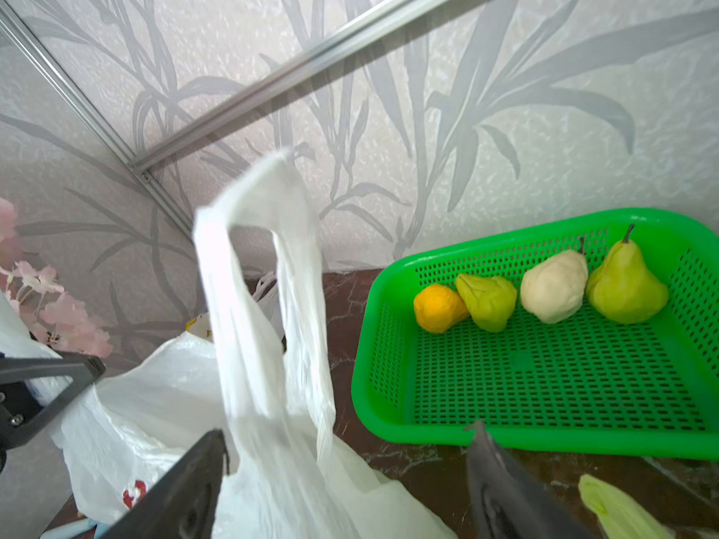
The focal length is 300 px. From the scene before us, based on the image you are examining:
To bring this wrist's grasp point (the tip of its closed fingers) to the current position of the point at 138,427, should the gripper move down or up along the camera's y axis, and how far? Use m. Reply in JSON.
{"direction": "down", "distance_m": 0.065}

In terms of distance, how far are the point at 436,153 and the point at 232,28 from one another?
0.372m

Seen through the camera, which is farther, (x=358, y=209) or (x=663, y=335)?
(x=358, y=209)

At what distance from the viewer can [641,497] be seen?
0.937 feet

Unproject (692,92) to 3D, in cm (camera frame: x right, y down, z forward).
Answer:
(36.4, -18.1, 35.5)

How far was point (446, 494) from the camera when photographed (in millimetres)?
343

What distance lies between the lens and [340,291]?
2.210ft

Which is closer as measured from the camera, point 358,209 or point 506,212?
point 506,212

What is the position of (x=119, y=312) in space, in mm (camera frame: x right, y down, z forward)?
(-611, 103, 735)

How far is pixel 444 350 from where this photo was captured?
46.3 centimetres

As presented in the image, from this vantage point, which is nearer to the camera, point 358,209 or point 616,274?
point 616,274

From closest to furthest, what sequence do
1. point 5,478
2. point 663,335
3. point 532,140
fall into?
point 663,335 → point 532,140 → point 5,478

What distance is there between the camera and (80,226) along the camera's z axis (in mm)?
677

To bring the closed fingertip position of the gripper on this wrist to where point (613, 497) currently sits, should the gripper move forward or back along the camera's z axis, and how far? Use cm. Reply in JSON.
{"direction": "forward", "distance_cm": 8.4}

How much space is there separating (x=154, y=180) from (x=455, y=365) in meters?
0.849

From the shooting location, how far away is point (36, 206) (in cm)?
61.5

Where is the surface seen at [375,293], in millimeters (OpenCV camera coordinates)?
(24, 36, 473)

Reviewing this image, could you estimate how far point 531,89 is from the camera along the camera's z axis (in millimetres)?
402

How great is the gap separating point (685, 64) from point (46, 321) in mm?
802

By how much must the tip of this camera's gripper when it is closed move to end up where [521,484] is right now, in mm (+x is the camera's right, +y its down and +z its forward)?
(42, -5, -23)

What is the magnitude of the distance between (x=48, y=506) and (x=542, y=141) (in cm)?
113.4

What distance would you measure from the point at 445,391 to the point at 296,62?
0.481 meters

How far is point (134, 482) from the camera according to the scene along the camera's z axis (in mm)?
231

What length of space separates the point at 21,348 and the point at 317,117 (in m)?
0.468

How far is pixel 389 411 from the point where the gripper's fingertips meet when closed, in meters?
0.325

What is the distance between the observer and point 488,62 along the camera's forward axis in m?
0.397

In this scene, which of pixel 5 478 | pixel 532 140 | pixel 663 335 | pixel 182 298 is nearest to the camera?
pixel 663 335
